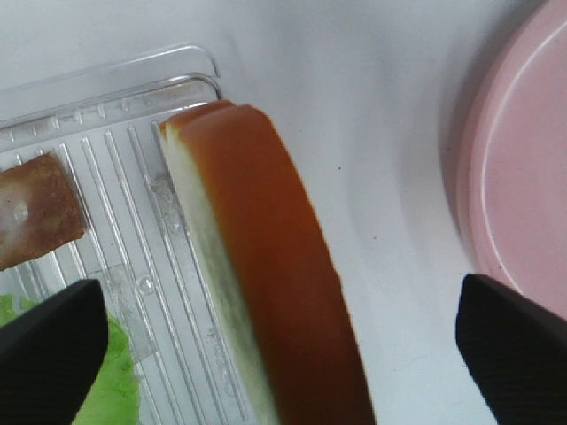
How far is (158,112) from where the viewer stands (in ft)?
0.675

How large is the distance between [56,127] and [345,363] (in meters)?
0.181

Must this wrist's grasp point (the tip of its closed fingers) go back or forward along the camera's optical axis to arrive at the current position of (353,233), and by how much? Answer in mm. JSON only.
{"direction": "forward", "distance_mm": 98}

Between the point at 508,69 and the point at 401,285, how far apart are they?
0.113 m

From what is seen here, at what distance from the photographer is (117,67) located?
0.203m

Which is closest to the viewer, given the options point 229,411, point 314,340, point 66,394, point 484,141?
point 314,340

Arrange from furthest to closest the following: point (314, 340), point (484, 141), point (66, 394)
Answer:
point (484, 141) → point (66, 394) → point (314, 340)

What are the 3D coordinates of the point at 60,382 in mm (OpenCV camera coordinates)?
(-49, 42, 97)

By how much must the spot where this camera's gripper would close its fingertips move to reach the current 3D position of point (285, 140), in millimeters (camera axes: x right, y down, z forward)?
(2, -57, 90)

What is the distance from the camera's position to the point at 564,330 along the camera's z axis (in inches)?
3.48

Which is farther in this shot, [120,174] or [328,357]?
[120,174]

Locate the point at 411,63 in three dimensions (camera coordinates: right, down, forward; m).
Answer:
(0.061, -0.061, 0.208)

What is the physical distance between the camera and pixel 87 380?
0.109m

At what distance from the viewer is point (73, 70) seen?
202 mm

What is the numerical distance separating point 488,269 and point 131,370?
182mm

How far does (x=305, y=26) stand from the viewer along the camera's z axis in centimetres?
20.3

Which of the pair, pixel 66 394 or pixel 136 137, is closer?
pixel 66 394

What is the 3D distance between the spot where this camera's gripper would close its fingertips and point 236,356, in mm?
119

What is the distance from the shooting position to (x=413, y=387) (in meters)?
0.232

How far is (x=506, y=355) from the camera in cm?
10.0

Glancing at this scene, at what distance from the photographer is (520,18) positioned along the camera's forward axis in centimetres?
20.7

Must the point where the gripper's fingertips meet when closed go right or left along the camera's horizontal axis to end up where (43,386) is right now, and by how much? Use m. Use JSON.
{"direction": "left", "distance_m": 0.049}

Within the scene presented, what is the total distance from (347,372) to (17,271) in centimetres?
19.3

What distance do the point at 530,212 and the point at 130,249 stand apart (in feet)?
0.637

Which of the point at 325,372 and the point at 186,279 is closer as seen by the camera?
the point at 325,372

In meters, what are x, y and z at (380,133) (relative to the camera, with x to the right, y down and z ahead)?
(0.048, -0.029, 0.212)

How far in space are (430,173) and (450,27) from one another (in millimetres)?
69
